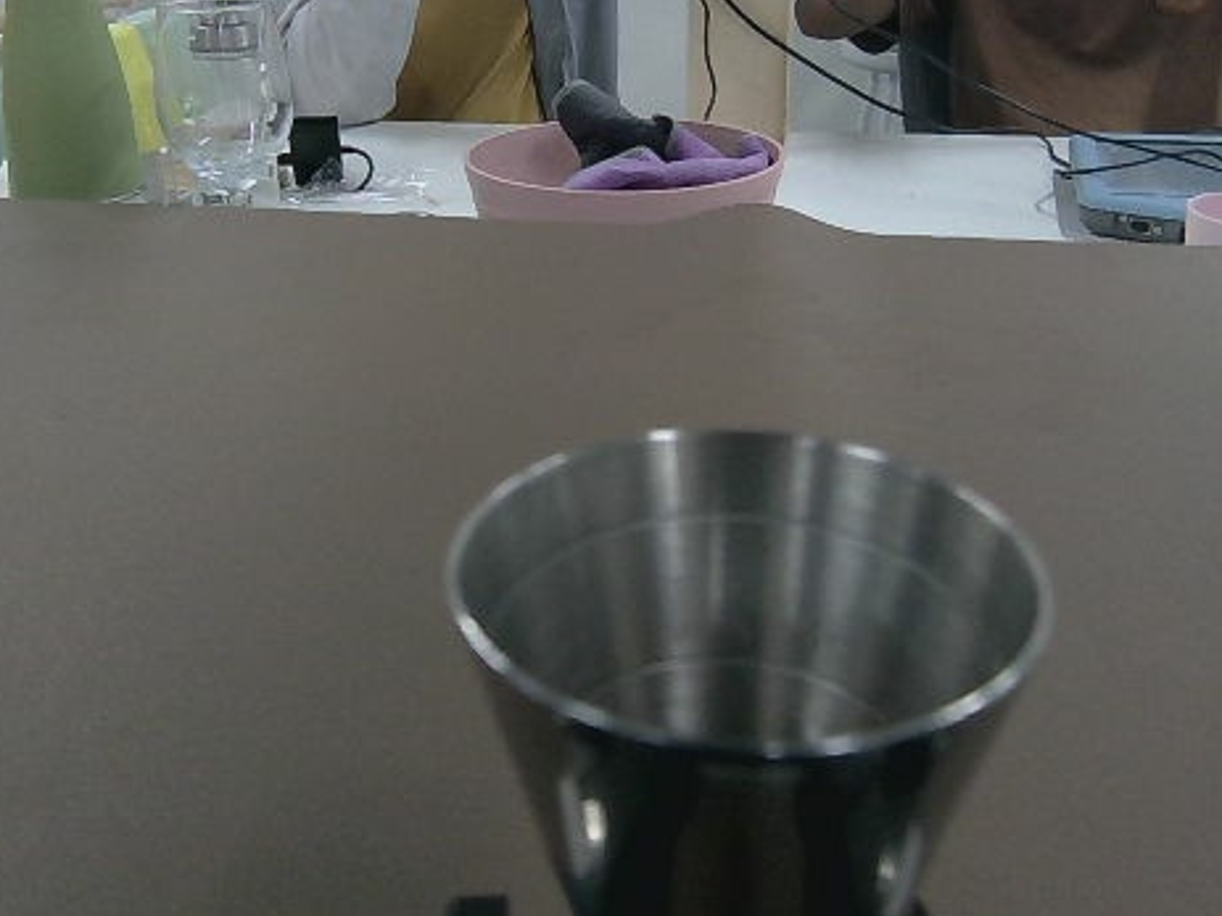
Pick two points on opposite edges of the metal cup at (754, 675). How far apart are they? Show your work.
Actual size ≈ 4.1 cm
Endpoints: (479, 675), (1030, 675)
Size in the image = 1030 − 479 = 551 px
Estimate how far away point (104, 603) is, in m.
0.30
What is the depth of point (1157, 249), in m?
0.54
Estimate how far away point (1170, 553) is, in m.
0.31
